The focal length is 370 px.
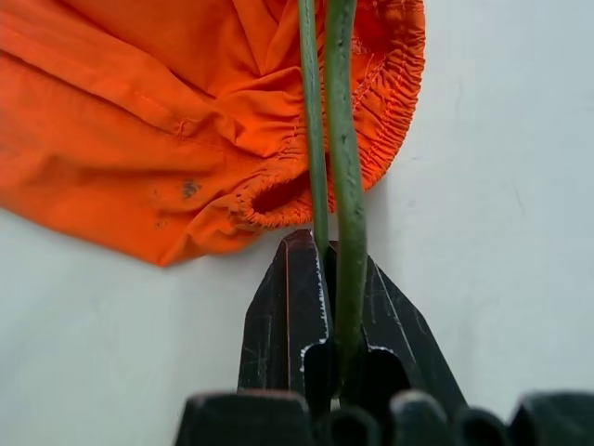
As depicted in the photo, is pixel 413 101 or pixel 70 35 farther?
pixel 70 35

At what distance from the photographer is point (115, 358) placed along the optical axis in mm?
141

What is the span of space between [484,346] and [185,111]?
0.528ft

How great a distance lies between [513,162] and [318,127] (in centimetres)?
13.6

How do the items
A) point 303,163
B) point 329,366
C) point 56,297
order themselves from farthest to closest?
point 56,297
point 303,163
point 329,366

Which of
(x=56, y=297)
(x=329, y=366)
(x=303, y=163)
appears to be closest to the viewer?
(x=329, y=366)

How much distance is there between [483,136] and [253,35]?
0.391 ft

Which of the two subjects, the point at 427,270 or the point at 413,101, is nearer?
the point at 413,101

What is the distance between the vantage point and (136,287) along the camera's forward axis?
145 mm

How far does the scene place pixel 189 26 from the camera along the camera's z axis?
5.78 inches

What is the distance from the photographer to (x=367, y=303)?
0.216 ft

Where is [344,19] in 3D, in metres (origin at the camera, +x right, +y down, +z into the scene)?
(0.008, -0.034, 0.062)

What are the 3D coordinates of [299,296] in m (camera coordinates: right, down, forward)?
(0.001, 0.014, 0.066)

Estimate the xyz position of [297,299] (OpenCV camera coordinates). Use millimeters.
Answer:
(0, 14, 66)

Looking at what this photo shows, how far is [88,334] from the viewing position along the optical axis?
141mm

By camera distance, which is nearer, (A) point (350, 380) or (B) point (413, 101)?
(A) point (350, 380)

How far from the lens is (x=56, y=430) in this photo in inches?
5.27

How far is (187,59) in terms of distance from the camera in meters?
0.15

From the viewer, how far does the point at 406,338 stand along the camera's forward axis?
61 mm

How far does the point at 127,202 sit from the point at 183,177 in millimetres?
25

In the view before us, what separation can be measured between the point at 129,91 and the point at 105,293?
0.266 feet

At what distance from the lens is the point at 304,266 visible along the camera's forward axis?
0.07 metres
